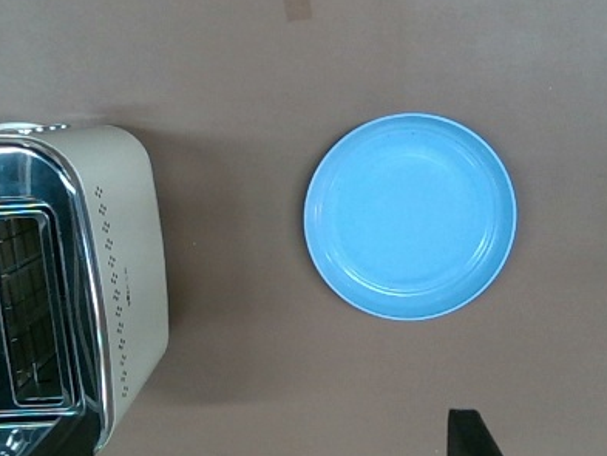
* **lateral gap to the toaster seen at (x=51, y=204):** left: 16.7 cm
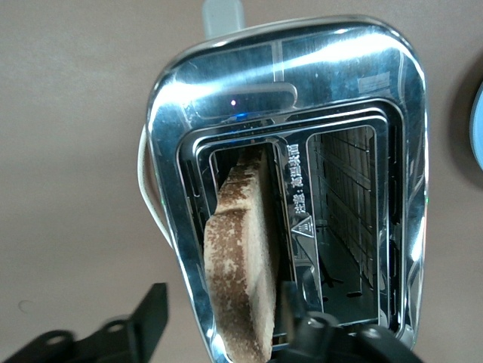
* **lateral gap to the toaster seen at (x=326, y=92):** right: 5.1 cm
